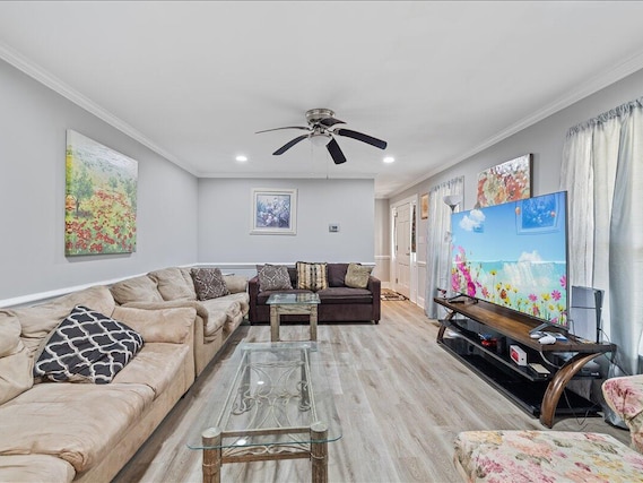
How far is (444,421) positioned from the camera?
216 centimetres

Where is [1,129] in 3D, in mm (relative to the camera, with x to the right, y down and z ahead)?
(-1928, -674, 1859)

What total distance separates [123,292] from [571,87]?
13.2 feet

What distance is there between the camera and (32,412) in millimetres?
1390

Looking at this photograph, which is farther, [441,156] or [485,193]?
[441,156]

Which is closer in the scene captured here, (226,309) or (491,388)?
(491,388)

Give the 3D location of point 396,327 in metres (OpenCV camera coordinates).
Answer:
(1.06, 1.23, 4.52)

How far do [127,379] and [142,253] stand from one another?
6.88 feet

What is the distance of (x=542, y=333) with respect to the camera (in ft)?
7.47

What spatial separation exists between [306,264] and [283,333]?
129 centimetres

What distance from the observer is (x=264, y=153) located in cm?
419

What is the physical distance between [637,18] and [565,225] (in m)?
1.17

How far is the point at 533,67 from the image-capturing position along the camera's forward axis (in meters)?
2.15

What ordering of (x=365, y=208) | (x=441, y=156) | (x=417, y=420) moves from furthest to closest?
(x=365, y=208) → (x=441, y=156) → (x=417, y=420)

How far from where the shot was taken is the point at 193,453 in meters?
1.80

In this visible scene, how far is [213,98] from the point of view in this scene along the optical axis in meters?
2.56

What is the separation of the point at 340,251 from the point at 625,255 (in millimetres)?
3941

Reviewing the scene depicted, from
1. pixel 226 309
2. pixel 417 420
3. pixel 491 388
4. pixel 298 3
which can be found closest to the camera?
pixel 298 3

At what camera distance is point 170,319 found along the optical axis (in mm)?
2386

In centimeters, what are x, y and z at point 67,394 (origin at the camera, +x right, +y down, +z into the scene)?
(-130, 78, 158)

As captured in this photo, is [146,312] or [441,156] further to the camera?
[441,156]

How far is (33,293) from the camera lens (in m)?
2.12

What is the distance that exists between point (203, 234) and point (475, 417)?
15.5 feet
